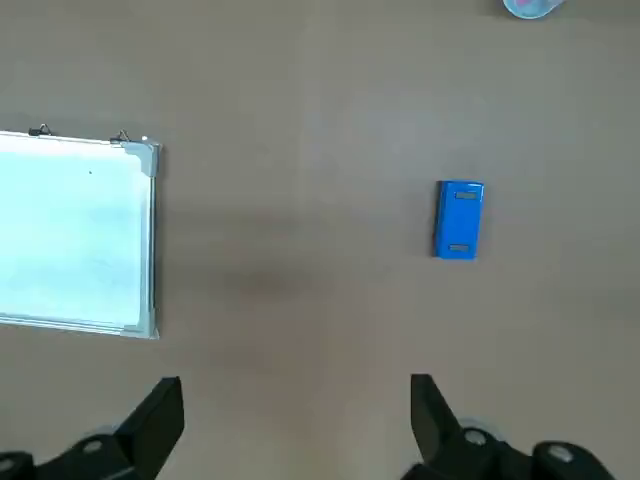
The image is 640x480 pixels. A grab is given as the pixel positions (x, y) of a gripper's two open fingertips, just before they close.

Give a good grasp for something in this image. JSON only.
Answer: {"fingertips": [[424, 215], [486, 220]]}

